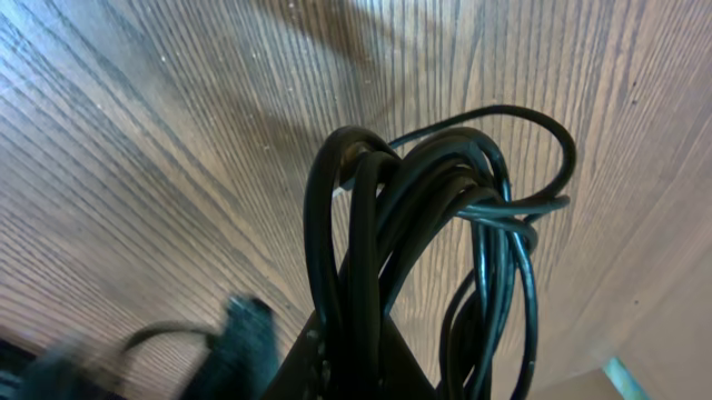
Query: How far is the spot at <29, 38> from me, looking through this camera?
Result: The distance from the camera to the spot at <29, 38> is 15.0 cm.
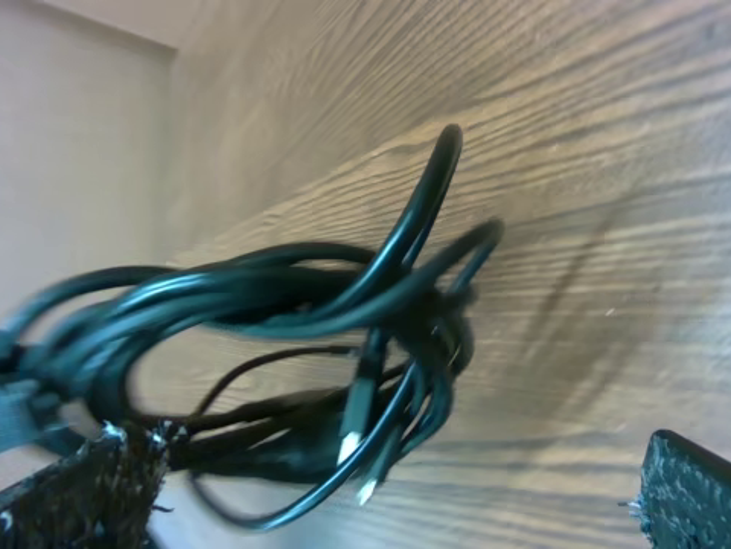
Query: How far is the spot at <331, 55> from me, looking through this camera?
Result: The distance from the camera to the spot at <331, 55> is 40.1 cm.
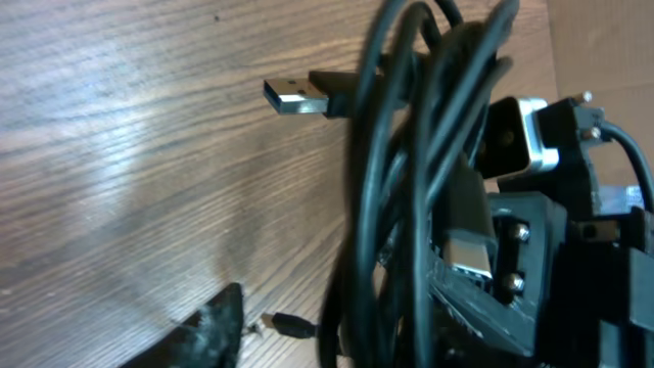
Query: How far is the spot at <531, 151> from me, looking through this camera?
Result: The distance from the camera to the spot at <531, 151> is 16.7 cm.
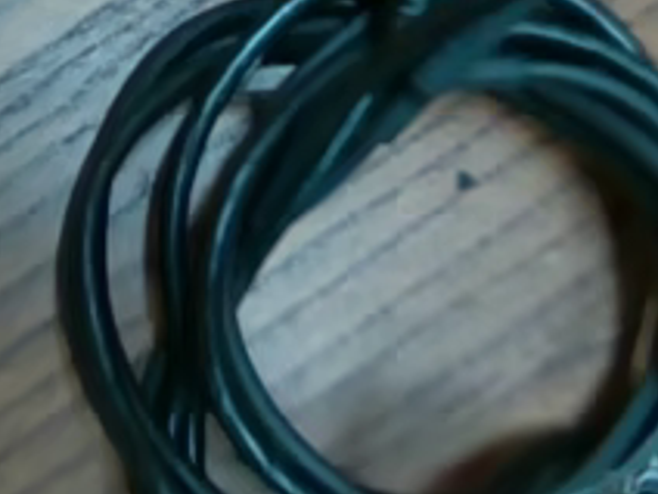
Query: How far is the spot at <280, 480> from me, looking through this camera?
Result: The distance from the camera to the spot at <280, 480> is 16.5 cm.
